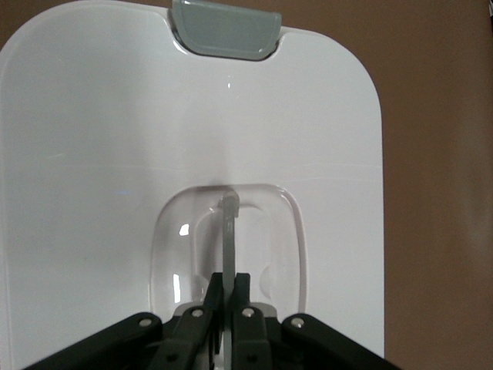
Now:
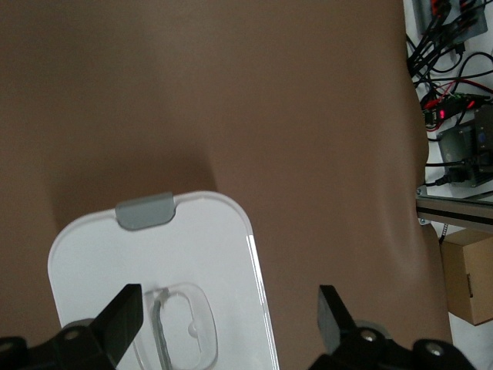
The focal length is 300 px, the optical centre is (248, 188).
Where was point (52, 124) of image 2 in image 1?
out of view
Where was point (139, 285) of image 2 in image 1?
on the gripper
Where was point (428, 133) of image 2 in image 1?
out of view
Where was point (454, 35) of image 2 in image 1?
out of view
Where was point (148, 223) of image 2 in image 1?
[229, 49]
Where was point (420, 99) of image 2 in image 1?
out of view
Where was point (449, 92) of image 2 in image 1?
out of view
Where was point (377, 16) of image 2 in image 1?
out of view
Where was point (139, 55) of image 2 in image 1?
out of view
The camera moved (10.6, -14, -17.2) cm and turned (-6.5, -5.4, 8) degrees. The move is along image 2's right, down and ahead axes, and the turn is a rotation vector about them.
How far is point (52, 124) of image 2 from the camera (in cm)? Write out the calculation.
In image 1: out of view, so can't triangulate
Estimated depth ≈ 44.9 cm
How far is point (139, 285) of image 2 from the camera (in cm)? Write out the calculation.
In image 1: it moves with the camera, so can't triangulate
Estimated depth ≈ 14.9 cm
